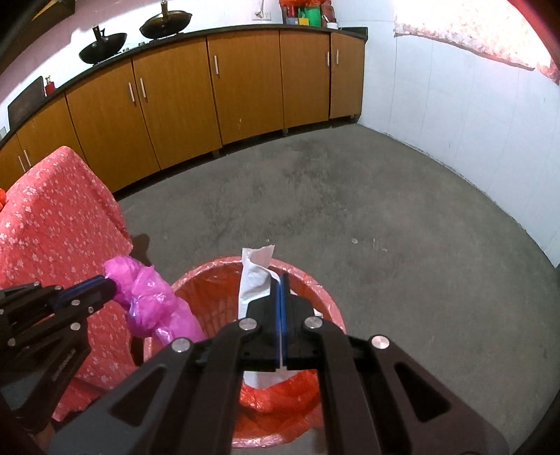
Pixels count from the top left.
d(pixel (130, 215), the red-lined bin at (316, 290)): 101.4cm
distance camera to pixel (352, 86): 132.1cm
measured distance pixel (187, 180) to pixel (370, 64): 156.5cm
